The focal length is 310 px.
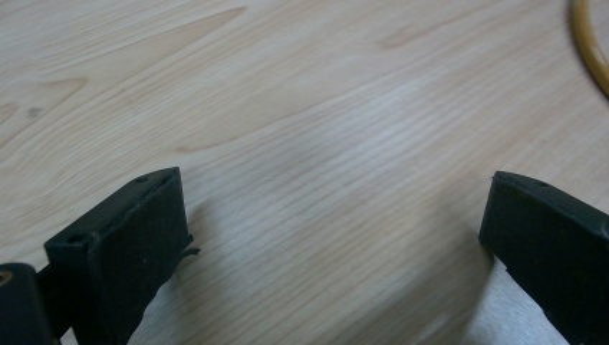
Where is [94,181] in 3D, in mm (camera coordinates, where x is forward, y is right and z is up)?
(135, -92, -4)

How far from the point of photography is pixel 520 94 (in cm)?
15.6

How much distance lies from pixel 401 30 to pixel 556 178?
10.6 cm

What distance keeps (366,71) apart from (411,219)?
0.079 metres

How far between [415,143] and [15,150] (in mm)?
182

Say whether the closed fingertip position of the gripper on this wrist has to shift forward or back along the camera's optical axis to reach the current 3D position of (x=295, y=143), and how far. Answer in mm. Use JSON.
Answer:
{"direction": "forward", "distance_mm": 30}

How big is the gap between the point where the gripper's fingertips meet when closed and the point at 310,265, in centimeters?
3.2

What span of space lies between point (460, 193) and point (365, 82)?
2.73 inches

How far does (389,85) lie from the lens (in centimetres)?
15.7

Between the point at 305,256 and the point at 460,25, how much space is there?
0.154 m

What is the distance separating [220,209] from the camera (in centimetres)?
13.2

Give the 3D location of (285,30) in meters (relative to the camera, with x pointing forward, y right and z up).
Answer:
(0.170, -0.011, 0.078)

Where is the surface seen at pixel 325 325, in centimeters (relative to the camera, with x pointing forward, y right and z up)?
(11.6, 0.8, -5.7)

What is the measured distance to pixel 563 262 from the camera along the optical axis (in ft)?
0.236

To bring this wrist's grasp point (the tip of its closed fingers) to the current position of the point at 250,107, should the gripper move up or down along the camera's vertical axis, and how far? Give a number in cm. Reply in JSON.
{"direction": "up", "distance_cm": 3.9}

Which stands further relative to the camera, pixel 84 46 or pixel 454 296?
pixel 84 46

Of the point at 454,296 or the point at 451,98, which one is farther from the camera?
the point at 451,98

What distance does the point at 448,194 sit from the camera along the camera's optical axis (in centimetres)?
13.6

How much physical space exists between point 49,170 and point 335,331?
0.139m

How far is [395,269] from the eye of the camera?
0.407ft

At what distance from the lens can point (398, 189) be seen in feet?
0.448

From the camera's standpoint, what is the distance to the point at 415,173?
13.9 cm

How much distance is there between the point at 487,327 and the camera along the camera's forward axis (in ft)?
0.381

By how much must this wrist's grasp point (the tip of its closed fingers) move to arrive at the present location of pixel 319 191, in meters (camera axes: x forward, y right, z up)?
(0.022, -0.003, -0.001)

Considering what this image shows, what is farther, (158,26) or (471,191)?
(158,26)
